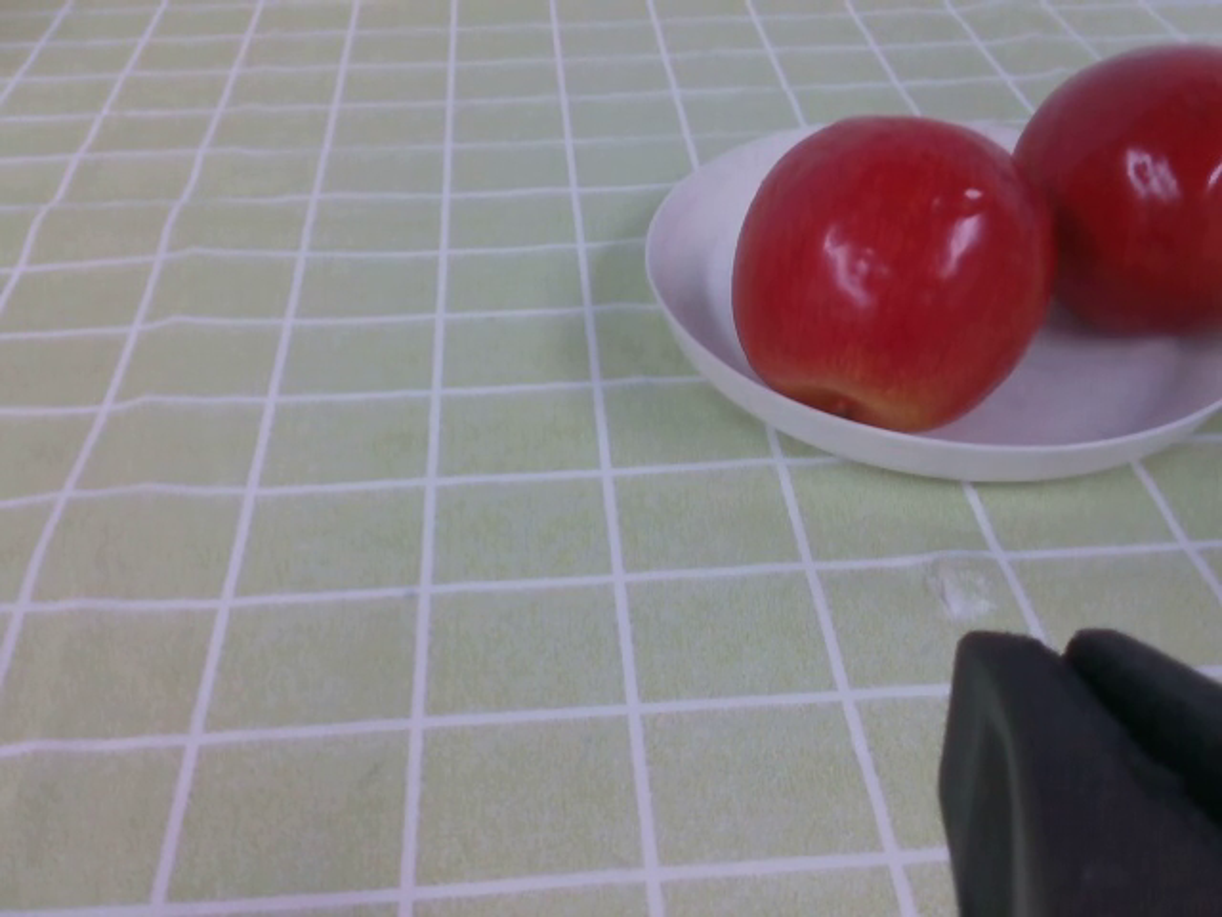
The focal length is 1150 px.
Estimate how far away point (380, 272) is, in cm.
39.6
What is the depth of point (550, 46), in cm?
53.6
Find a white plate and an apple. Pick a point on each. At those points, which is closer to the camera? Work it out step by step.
White plate: pixel (1093, 402), depth ≈ 33.2 cm
Apple: pixel (892, 277), depth ≈ 27.7 cm
Depths: 27.7 < 33.2
Closer to the camera: apple
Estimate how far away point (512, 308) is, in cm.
37.8
